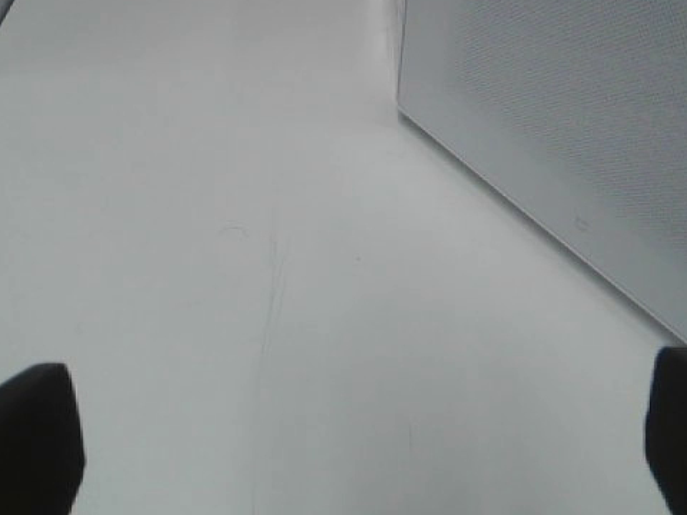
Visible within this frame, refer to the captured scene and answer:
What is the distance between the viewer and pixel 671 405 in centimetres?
11.3

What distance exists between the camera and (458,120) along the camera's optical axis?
479 millimetres

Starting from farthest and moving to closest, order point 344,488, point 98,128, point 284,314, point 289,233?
point 98,128 > point 289,233 > point 284,314 > point 344,488

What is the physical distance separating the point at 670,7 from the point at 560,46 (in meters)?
0.069

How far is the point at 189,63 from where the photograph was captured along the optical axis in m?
0.583

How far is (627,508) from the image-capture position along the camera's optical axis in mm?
351

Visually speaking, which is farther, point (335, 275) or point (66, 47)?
point (66, 47)

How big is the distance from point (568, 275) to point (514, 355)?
0.237ft

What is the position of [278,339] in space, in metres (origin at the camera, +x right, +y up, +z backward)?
(-0.038, -0.048, -0.414)

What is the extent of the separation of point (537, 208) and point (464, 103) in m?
0.085

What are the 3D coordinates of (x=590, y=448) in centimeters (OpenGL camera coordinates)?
(12.9, -10.0, -37.1)

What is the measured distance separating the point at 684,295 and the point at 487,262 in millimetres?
117

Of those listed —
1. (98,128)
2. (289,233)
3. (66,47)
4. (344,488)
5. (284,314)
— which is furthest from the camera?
(66,47)

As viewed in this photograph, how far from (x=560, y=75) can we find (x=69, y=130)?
0.354m

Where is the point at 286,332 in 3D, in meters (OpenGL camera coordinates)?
(-0.033, -0.044, -0.417)

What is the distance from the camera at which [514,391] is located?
1.286ft

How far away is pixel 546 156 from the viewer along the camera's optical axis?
0.423m

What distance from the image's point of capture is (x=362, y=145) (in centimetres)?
52.0

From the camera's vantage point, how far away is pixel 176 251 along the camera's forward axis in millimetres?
458

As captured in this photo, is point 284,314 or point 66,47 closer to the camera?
point 284,314

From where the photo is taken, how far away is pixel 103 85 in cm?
56.5

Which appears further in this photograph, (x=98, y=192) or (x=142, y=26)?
(x=142, y=26)

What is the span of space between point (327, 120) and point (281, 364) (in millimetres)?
213
